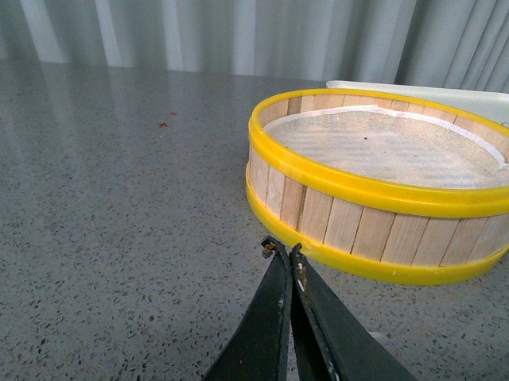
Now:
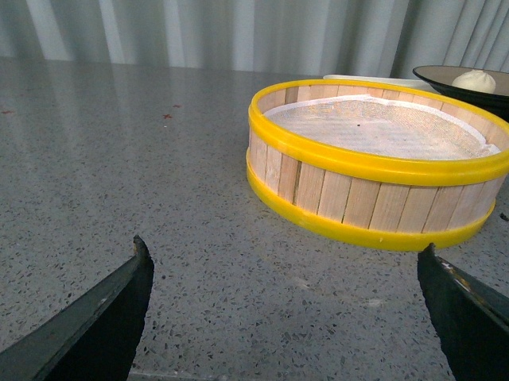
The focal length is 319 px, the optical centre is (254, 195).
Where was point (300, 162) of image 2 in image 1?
[305, 186]
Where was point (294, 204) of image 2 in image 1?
[298, 230]
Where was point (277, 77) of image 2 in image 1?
[279, 82]
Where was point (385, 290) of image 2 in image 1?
[400, 334]
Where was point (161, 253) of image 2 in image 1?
[149, 288]
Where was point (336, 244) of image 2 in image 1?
[343, 277]
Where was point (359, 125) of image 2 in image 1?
[366, 138]
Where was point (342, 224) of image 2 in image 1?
[351, 254]
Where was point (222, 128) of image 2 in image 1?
[220, 138]
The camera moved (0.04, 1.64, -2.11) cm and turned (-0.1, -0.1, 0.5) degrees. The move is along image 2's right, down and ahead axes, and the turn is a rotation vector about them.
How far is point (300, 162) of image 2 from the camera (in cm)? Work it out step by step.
Match in image 1: (305, 186)
Lens distortion: small
With the camera's turn undone = (305, 186) rotated by (0.1, 0.1, -0.5) degrees = (305, 185)
Parallax in y = 185 - 162 = 23 px
Pixels from centre = 185 - 195 = -10 px
Depth = (focal length × move down - pixels from centre × move ahead) / parallax = (319 × 1.64 - (-10) × (-2.11)) / 23 = (523.16 - 21.1) / 23 = 502.06 / 23 = 21.8 cm
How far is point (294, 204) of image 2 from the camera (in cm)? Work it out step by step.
Match in image 1: (298, 230)
Lens distortion: small
With the camera's turn undone = (298, 230) rotated by (0.1, 0.1, -0.5) degrees = (299, 229)
Parallax in y = 229 - 204 = 25 px
Pixels from centre = 229 - 195 = 34 px
Depth = (focal length × move down - pixels from centre × move ahead) / parallax = (319 × 1.64 - 34 × (-2.11)) / 25 = (523.16 - (-71.74)) / 25 = 594.9 / 25 = 23.8 cm
